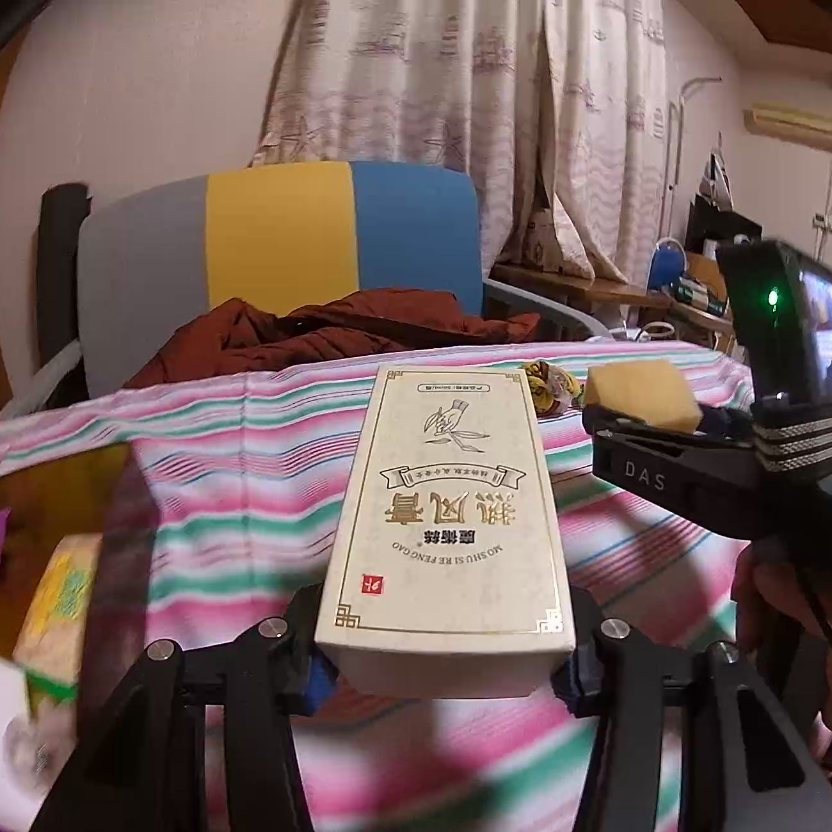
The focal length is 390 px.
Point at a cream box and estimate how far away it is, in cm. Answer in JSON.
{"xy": [445, 591], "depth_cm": 7.6}
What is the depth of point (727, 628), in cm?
15.7
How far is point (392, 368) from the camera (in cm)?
13.3
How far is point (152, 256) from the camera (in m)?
0.658
